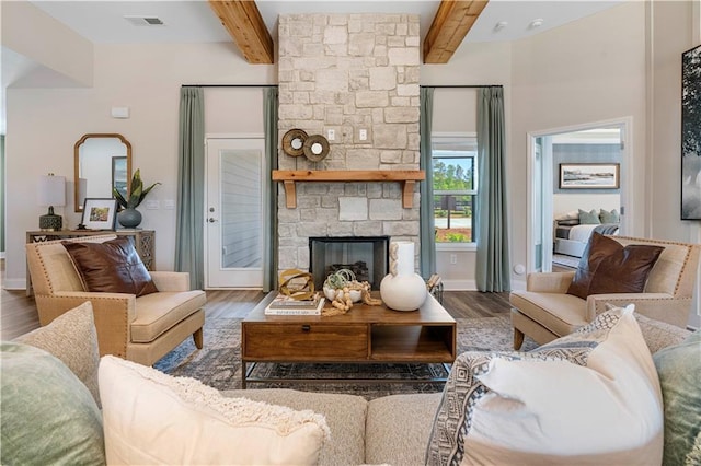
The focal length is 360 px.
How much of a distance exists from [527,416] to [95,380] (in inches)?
34.7

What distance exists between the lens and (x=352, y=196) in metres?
4.07

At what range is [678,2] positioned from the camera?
325 centimetres

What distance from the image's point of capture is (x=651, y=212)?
3.57 m

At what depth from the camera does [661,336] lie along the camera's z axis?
2.57 feet

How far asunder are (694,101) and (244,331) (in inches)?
159

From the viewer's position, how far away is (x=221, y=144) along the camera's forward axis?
4672 millimetres

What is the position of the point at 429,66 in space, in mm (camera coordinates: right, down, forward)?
(1017, -2139, 4621)

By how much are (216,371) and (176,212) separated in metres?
2.95

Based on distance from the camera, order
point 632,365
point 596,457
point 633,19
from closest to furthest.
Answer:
point 596,457 → point 632,365 → point 633,19

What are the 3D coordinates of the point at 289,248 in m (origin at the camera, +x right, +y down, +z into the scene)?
(-0.68, 0.18, 4.05)

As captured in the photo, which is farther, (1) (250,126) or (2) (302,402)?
(1) (250,126)

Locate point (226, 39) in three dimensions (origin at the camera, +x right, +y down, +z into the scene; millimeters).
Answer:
(-1553, -2415, 4508)

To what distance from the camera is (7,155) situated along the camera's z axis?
4.66 metres

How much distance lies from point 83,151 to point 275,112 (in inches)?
102

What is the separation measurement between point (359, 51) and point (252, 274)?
3.01 metres

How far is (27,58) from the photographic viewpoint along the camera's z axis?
3.76 metres

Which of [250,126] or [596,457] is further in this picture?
[250,126]

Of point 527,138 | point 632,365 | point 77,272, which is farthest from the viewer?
point 527,138

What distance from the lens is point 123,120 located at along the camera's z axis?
15.3 feet

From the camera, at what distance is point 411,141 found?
4023 mm

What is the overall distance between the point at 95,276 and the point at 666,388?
251 centimetres
